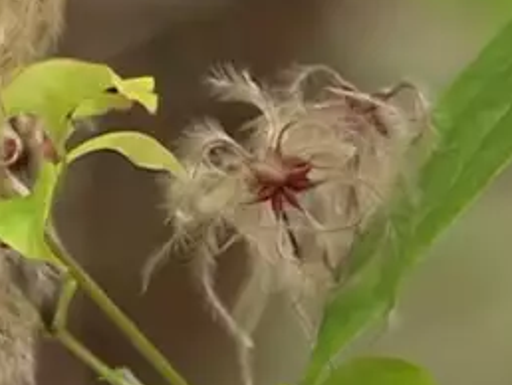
- the fluffy seed head seen at [286, 187] aperture needed: 3.4 cm
- lens-to-green leaf seen at [477, 137] distance: 24.3 cm
- the fluffy seed head seen at [286, 187] distance from viewpoint: 25.1 cm
